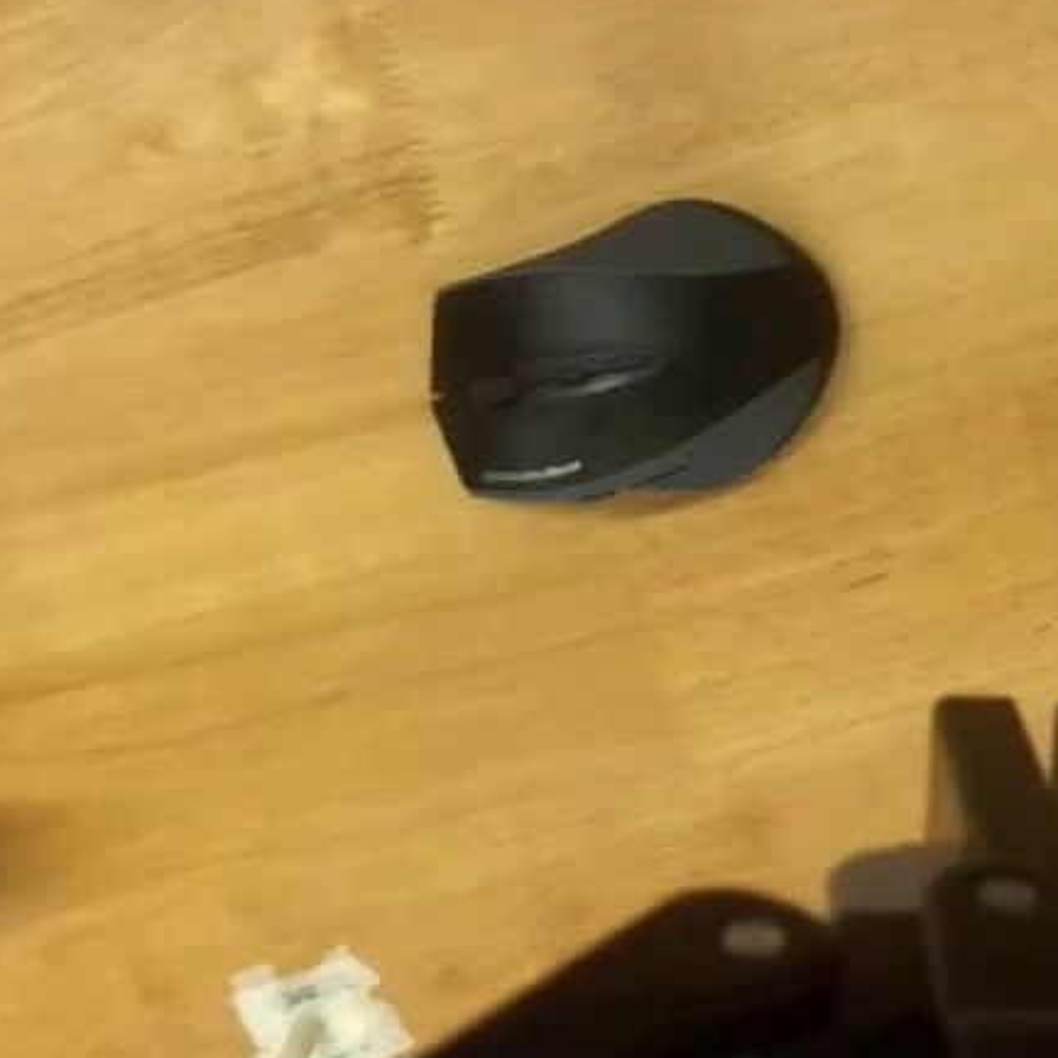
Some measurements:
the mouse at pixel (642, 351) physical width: 6.8 centimeters.
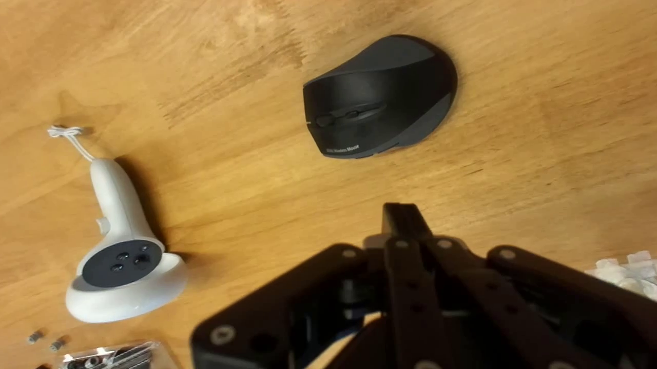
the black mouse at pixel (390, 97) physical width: 6.8 centimeters.
